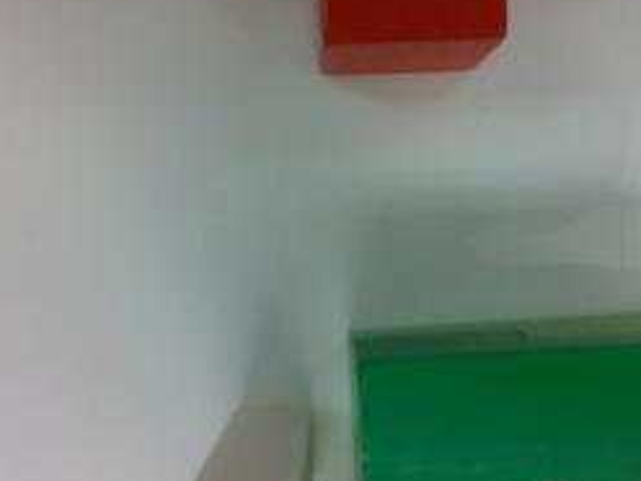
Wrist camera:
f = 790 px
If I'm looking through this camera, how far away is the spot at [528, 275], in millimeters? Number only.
151
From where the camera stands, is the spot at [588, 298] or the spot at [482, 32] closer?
spot at [482, 32]
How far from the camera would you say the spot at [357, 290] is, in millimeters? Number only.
152
